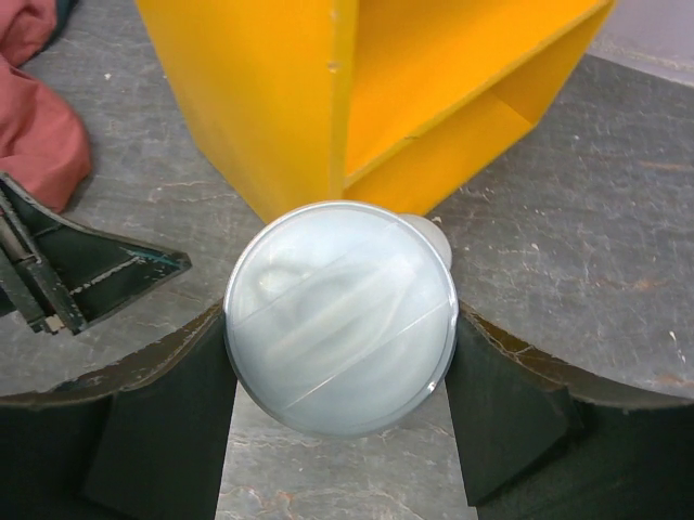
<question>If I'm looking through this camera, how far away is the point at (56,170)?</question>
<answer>~43.4 cm</answer>
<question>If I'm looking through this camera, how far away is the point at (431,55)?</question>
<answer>~30.5 cm</answer>
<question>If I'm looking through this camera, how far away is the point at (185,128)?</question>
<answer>~50.7 cm</answer>
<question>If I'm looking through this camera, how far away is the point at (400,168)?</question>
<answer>~48.2 cm</answer>
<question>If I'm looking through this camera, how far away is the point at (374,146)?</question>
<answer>~27.2 cm</answer>
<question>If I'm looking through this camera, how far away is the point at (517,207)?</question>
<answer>~48.5 cm</answer>
